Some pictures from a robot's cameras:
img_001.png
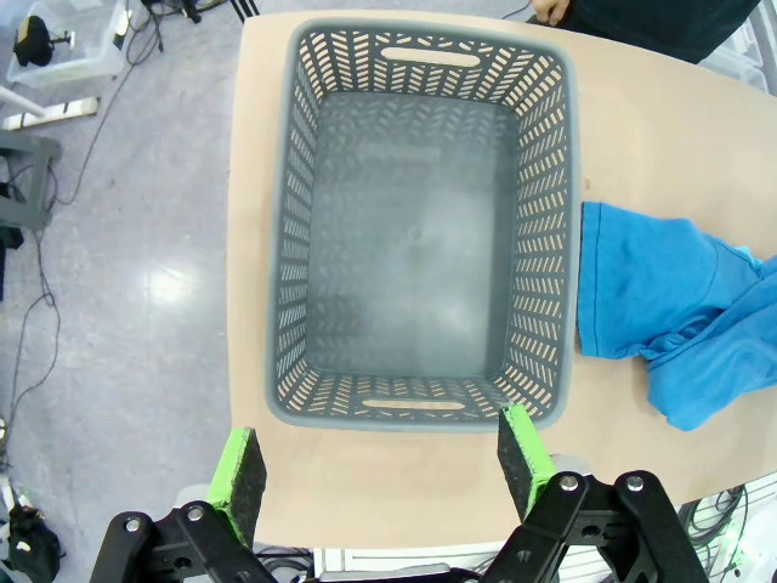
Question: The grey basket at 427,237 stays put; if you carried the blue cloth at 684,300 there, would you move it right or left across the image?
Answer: left

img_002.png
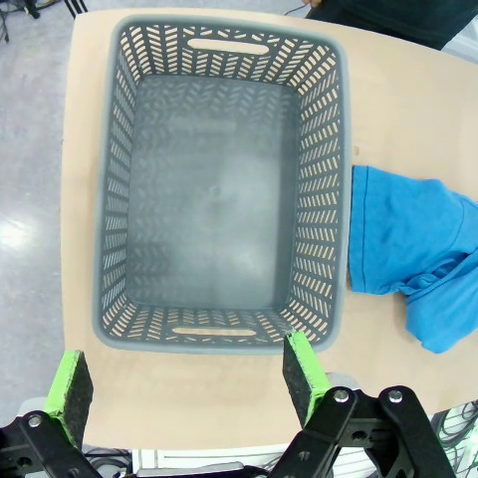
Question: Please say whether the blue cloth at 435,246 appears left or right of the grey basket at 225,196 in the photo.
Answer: right

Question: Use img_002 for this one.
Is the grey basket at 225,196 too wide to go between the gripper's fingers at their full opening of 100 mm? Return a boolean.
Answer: true

